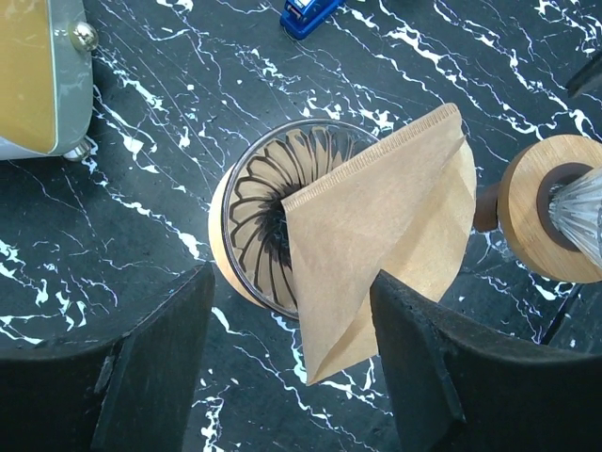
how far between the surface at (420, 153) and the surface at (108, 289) 11.5 inches
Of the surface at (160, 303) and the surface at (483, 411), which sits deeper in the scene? the surface at (160, 303)
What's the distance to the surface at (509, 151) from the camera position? 15.9 inches
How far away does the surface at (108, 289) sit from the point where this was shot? 13.2 inches
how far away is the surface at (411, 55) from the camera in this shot 15.8 inches
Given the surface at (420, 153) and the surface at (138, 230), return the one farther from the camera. the surface at (138, 230)
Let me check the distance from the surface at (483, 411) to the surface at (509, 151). 16.4 inches
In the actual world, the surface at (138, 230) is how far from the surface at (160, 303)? 10.5 inches
